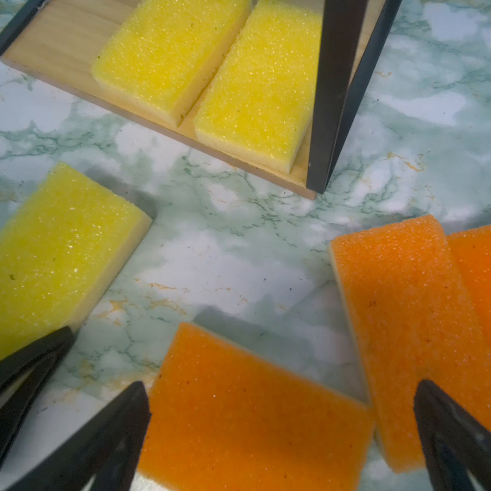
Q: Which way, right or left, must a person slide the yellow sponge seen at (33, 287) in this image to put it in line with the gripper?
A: right
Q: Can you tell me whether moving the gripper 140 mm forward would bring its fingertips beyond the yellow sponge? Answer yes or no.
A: yes
